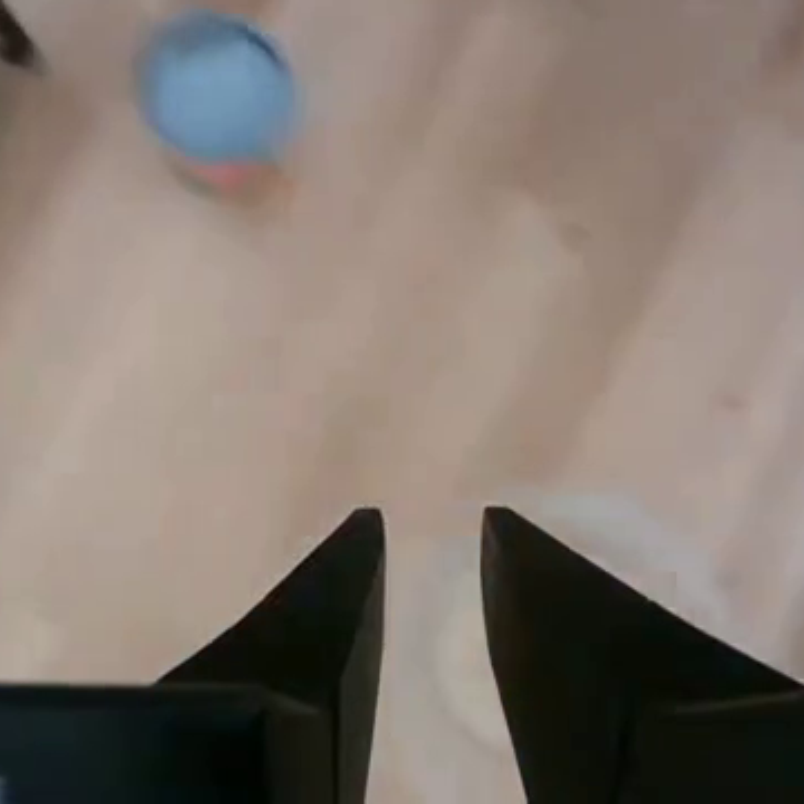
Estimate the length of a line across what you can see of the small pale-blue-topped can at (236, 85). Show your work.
Real size ≈ 6.2 cm
Edges: (161, 137), (282, 54)
Size in the image = √((282 − 161)² + (137 − 54)²) = 147 px
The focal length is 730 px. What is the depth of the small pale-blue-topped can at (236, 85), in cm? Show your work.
Distance = focal length × real size / size in the image = 730 × 6.2 / 147 = 30.8 cm
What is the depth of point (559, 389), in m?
0.363
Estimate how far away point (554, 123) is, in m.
0.364
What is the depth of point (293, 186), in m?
0.353
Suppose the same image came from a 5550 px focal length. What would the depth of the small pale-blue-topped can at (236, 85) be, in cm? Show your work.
Distance = focal length × real size / size in the image = 5550 × 6.2 / 147 = 234.1 cm
